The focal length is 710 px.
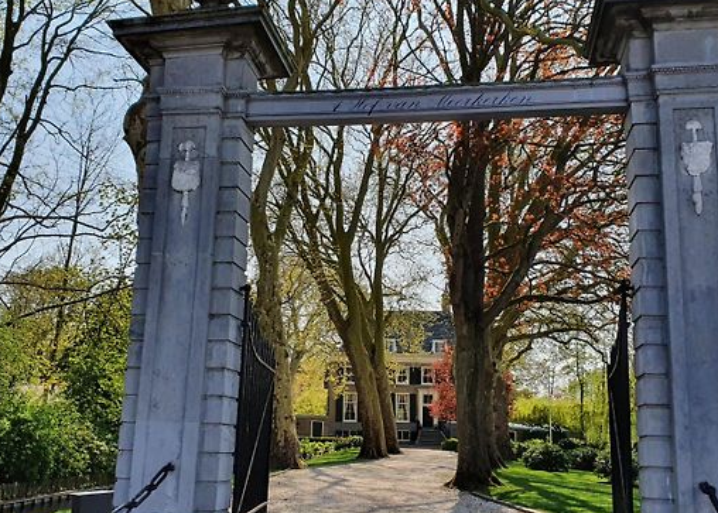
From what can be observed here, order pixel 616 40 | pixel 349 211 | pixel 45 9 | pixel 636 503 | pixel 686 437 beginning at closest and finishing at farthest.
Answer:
pixel 686 437 < pixel 616 40 < pixel 636 503 < pixel 45 9 < pixel 349 211

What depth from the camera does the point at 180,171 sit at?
23.0 ft

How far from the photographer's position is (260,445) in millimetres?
8022

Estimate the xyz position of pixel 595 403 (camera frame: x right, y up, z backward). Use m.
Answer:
(12.45, -7.74, -36.97)

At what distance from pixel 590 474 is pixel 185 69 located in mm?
21399

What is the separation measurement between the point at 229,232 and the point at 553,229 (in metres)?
9.77

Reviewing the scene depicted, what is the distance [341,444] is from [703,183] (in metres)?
34.6

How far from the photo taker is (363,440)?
2681 centimetres

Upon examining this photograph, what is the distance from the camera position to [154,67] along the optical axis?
24.3 feet

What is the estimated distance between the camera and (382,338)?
27002 mm

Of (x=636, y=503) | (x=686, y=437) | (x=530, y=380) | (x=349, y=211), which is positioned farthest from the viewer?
(x=530, y=380)

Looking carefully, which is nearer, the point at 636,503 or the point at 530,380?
the point at 636,503

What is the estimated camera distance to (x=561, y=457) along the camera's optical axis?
24066 mm

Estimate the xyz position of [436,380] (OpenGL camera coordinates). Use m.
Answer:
(5.32, -8.60, -48.66)

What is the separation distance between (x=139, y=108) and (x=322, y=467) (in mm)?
14399

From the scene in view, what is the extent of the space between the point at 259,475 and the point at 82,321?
499 inches

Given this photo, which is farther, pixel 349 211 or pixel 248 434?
pixel 349 211

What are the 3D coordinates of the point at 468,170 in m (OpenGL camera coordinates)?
(2.54, 2.00, -16.43)

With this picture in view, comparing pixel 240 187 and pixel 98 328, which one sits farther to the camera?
pixel 98 328

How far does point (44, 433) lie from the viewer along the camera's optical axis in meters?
14.8

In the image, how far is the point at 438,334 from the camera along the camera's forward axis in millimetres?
59284

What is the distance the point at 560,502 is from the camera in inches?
568

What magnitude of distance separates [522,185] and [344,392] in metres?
38.3
